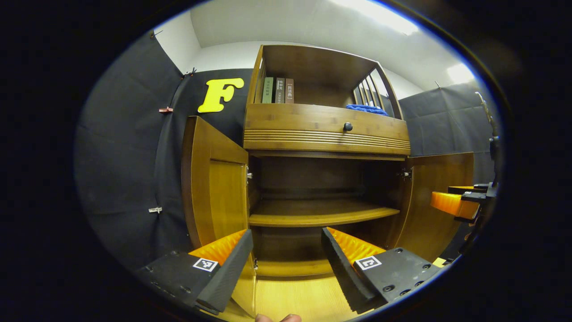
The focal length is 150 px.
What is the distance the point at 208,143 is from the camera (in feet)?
0.402

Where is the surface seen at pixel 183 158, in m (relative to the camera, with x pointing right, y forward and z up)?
(-0.078, 0.090, 0.004)

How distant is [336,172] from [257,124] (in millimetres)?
536

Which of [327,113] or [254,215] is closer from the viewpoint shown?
[327,113]

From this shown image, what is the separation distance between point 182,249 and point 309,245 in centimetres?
91.7

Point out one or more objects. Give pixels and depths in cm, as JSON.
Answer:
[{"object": "folded blue cloth", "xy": [366, 108], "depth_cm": 46.4}, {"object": "wooden shoe cabinet", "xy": [326, 129], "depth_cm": 37.2}, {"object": "dark knob", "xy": [347, 127], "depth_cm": 35.2}]

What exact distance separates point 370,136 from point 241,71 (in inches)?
39.35

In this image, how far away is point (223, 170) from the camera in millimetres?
183

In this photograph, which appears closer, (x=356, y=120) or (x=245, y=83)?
(x=356, y=120)

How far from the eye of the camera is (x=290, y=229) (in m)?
0.750

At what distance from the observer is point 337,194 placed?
2.361ft

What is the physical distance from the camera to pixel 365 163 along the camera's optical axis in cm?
69.5

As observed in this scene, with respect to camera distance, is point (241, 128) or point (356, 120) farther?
point (241, 128)

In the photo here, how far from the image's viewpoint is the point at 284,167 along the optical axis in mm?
725

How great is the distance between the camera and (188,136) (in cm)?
9.1

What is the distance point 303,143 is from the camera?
368mm

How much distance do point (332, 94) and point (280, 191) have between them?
0.744 m

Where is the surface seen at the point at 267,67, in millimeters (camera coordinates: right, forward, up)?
(-93, 610, 589)
